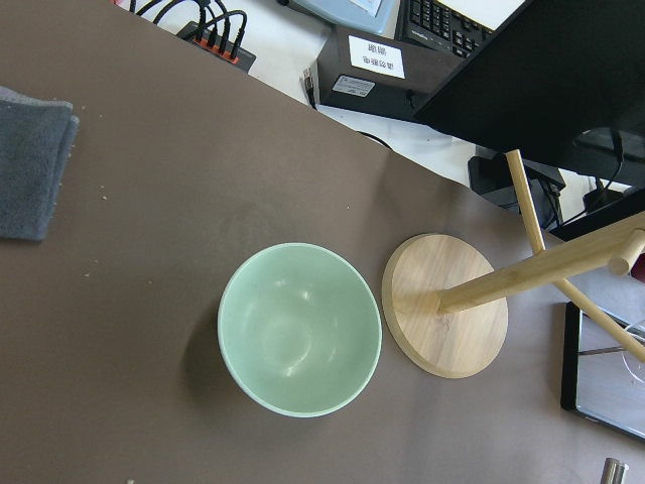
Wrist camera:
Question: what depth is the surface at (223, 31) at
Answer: Around 560 mm.

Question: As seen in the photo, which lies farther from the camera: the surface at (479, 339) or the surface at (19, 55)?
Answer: The surface at (479, 339).

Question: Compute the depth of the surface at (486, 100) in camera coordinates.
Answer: Around 476 mm.

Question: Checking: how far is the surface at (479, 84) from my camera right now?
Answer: Around 457 mm.

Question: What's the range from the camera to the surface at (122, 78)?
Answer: Around 433 mm.

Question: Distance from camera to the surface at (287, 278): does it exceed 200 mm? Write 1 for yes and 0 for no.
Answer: 1

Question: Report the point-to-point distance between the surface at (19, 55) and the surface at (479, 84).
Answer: Around 420 mm.

